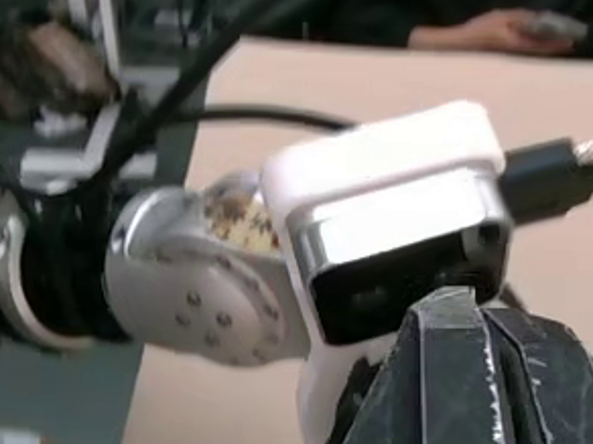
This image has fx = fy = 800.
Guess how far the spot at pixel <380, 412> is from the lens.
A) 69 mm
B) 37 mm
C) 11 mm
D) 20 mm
A
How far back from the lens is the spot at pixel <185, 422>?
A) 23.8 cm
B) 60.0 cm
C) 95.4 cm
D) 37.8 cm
D
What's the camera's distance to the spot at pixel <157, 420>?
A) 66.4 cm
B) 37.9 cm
B
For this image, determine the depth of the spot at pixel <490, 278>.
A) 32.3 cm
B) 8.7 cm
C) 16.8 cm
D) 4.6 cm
C
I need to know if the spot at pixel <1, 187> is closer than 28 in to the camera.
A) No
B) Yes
B
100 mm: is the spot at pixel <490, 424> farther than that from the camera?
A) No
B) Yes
A
